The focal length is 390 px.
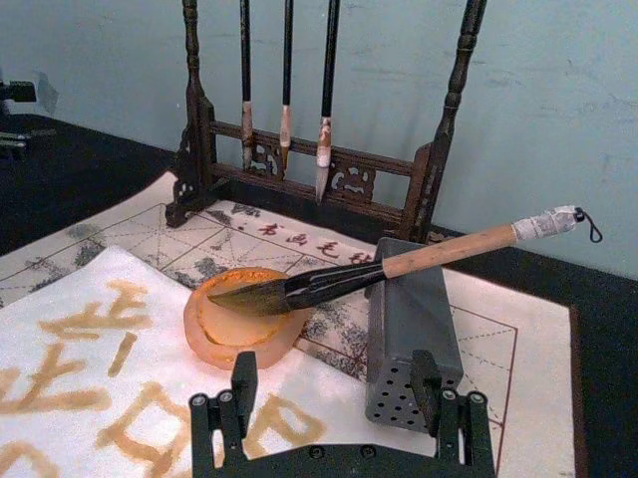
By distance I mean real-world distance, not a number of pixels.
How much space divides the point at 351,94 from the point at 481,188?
7.21 inches

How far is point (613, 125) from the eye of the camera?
1.154 ft

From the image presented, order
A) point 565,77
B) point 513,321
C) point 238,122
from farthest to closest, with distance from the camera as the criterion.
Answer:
point 238,122 → point 565,77 → point 513,321

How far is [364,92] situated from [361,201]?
0.500 ft

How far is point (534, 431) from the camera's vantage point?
0.24m

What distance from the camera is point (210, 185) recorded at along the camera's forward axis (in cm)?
44.4

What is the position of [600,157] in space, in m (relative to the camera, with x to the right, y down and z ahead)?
(0.268, -0.077, 0.367)

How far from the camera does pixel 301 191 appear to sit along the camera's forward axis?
38.9cm

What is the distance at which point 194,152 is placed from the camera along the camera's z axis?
1.368 ft

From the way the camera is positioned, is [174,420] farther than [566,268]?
No

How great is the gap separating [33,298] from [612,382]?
1.481 ft

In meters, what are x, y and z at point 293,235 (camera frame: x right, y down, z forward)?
(-0.025, -0.004, 0.428)

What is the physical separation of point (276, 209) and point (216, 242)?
0.308 feet

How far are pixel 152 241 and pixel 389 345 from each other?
0.29m

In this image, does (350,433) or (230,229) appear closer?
(350,433)

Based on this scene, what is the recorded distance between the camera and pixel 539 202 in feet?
1.34

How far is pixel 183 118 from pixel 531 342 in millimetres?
542

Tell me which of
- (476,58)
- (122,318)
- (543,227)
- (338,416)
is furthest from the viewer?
(476,58)

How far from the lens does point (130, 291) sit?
13.08 inches

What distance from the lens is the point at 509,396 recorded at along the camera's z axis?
26.4cm

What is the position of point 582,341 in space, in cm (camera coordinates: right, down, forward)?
(21.5, 8.2, 31.5)

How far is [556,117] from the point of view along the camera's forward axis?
1.211 ft

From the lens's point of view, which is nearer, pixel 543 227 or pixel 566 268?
pixel 543 227
